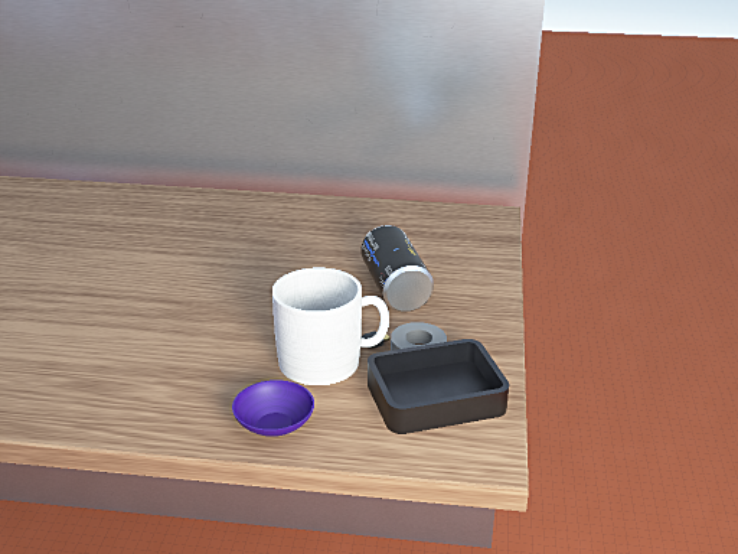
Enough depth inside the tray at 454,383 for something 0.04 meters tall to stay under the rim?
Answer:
Nope.
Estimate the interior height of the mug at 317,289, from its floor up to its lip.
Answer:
0.09 meters.
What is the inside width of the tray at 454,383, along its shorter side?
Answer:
0.09 meters.
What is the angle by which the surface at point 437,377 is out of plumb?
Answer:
90 degrees.
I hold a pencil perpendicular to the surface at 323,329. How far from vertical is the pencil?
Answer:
90 degrees.
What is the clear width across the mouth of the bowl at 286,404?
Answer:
0.08 meters.
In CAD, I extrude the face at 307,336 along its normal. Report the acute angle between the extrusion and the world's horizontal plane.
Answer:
1 degree.
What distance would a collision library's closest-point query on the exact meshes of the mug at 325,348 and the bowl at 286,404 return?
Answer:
0.03 meters.
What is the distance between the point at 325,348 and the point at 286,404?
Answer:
0.07 meters.
